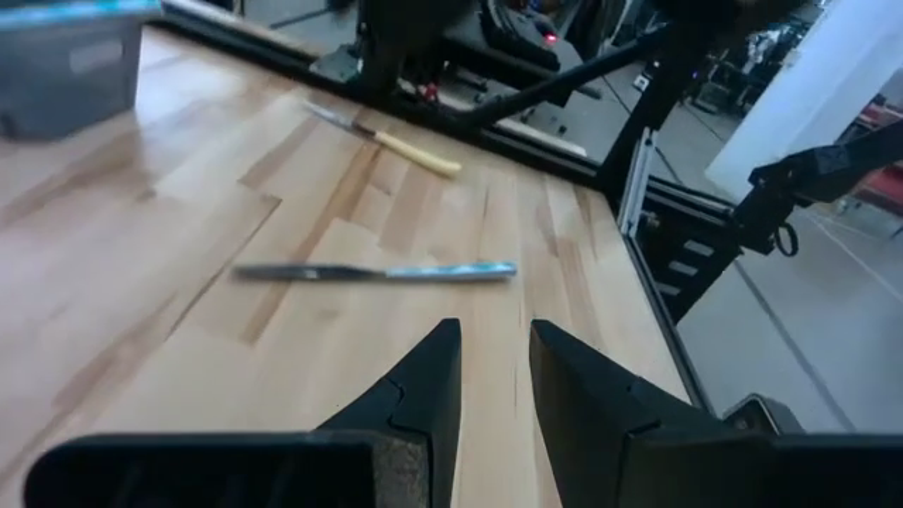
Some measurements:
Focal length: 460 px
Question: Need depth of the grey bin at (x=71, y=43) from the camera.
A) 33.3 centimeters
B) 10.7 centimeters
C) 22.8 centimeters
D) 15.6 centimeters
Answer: A)

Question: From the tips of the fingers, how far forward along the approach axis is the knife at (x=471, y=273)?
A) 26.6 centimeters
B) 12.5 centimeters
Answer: A)

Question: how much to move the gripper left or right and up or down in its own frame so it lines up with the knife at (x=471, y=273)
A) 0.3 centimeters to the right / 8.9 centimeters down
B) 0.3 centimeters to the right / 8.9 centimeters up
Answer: A)

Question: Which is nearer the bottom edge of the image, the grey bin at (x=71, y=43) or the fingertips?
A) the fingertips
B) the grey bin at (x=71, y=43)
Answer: A)

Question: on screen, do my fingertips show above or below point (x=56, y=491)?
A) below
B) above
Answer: B)

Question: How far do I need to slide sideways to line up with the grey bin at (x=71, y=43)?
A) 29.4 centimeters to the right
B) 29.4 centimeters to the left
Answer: B)

